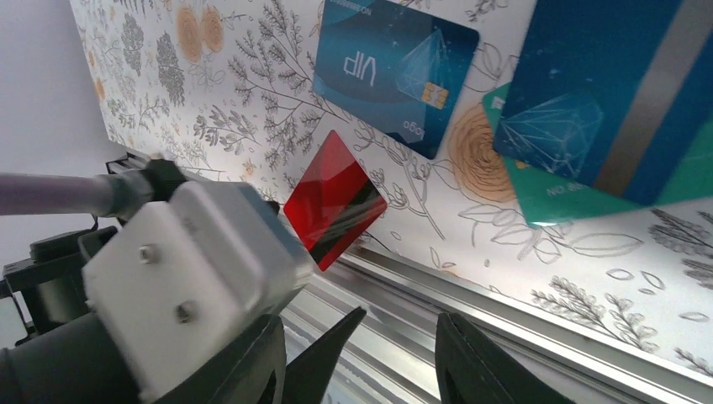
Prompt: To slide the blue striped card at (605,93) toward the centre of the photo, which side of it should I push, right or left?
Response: right

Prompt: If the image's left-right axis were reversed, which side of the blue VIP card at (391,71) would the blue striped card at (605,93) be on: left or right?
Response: left

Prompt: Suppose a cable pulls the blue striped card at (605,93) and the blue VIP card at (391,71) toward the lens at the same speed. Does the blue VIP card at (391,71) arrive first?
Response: no

